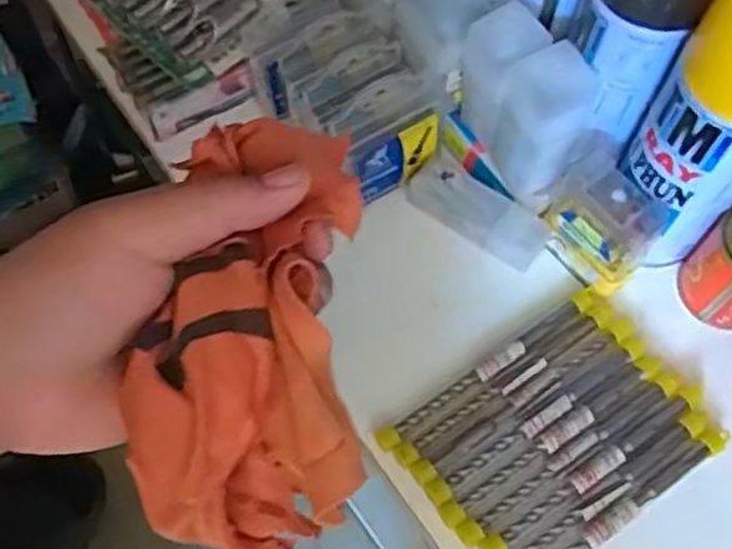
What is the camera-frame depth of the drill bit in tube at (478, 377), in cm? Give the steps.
Edge pixels: (382, 448), (600, 297)
Actual size parallel to the image plane ~ 15.7 cm
Size in the image = sqrt((600 - 382)**2 + (448 - 297)**2) = 265 px
Focal length ~ 790 px
Depth = focal length * actual size / size in the image = 790 * 15.7 / 265 = 46.8 cm
